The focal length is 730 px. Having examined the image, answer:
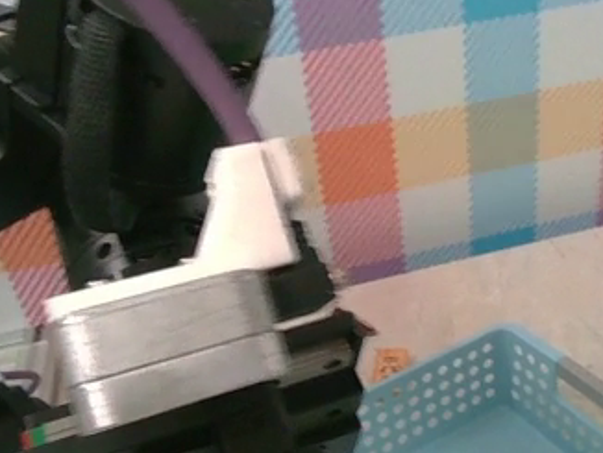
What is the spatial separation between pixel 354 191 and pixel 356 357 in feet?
2.013

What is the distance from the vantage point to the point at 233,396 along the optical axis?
0.198 m

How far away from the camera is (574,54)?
803mm

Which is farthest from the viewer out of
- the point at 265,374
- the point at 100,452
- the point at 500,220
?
the point at 500,220

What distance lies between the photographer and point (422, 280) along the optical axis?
0.801 m

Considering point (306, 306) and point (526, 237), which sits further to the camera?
point (526, 237)

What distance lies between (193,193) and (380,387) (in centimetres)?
34.7

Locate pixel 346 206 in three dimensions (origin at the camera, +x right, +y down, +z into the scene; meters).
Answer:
(0.053, -0.022, 0.837)

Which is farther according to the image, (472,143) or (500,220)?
(500,220)

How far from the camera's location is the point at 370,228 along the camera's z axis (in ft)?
2.808

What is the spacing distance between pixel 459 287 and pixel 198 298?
26.20 inches

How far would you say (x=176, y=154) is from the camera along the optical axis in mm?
218

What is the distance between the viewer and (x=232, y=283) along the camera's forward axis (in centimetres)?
14.6

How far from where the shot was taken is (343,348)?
0.219 metres

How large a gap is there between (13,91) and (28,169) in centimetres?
3.1

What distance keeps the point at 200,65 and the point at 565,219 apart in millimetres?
814

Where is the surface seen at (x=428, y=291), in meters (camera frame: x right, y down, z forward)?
(0.138, 0.071, 0.781)

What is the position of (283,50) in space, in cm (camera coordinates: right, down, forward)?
(-1.6, -17.5, 74.7)

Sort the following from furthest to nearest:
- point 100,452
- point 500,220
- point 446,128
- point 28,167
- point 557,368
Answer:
point 500,220 → point 446,128 → point 557,368 → point 28,167 → point 100,452

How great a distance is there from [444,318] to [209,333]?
616mm

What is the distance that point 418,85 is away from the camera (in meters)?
0.788

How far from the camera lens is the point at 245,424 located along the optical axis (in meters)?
0.195
